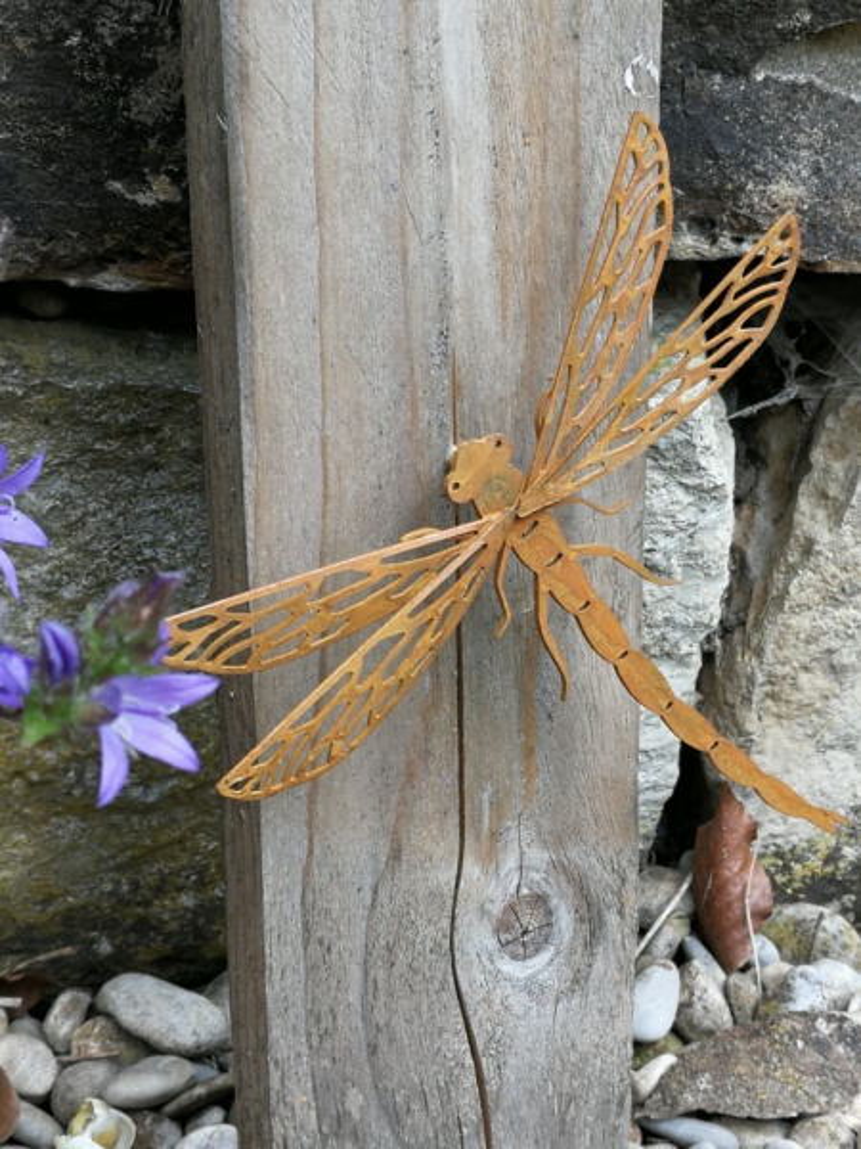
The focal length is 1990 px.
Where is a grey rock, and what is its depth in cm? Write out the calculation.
Position in the image: (680, 552)
Endpoints: (651, 839), (697, 276)
Span in pixels = √((697 − 651)² + (839 − 276)²) = 565 px
True span ≈ 17.5 cm
Distance from the camera = focal length × true span ÷ span in pixels = 1990 × 17.5 ÷ 565 = 61.6 cm
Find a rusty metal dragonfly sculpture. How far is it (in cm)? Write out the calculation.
Position in the image: (515, 512)
Endpoints: (251, 799), (785, 219)
Span in pixels = √((785 − 251)² + (799 − 219)²) = 788 px
True span ≈ 19.2 cm
Distance from the camera = focal length × true span ÷ span in pixels = 1990 × 19.2 ÷ 788 = 48.5 cm
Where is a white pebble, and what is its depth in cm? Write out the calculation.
Position in the image: (655, 1002)
Endpoints: (645, 1042), (662, 962)
Span in pixels = √((662 − 645)² + (1042 − 962)²) = 82 px
True span ≈ 2.5 cm
Distance from the camera = focal length × true span ÷ span in pixels = 1990 × 2.5 ÷ 82 = 60.7 cm
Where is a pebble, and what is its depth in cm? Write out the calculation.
Position in the image: (165, 1015)
Endpoints: (102, 989), (228, 1042)
Span in pixels = √((228 − 102)² + (1042 − 989)²) = 137 px
True span ≈ 4.0 cm
Distance from the camera = focal length × true span ÷ span in pixels = 1990 × 4.0 ÷ 137 = 58.1 cm
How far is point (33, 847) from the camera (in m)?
0.576
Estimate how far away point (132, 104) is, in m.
0.527
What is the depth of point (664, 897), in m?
0.653
